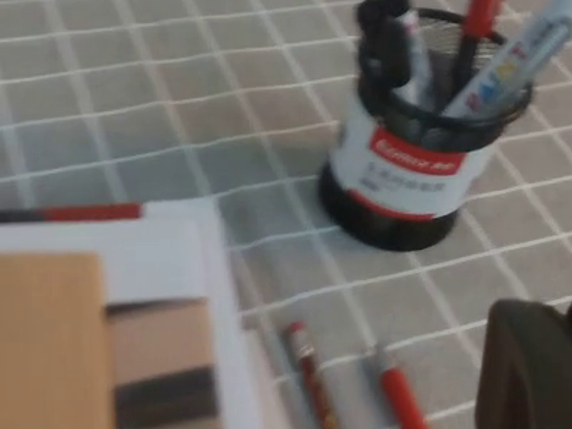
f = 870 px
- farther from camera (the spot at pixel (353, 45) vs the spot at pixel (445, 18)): The spot at pixel (353, 45).
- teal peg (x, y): No teal peg in view.
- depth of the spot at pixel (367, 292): 46.5 cm.
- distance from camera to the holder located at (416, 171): 44.3 cm.
